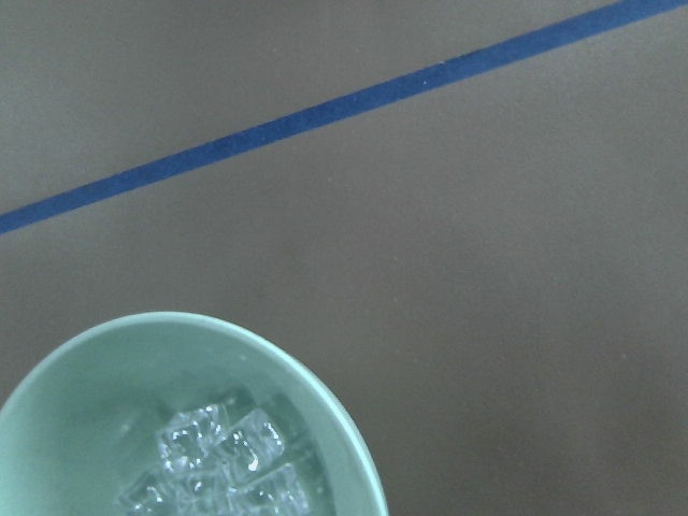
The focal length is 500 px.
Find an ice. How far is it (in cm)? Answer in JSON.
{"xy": [254, 445], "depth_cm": 18.4}
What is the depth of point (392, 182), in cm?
19.6
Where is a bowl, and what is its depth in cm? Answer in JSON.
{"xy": [80, 421], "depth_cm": 17.6}
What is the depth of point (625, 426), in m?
0.16
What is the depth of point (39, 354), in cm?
22.3
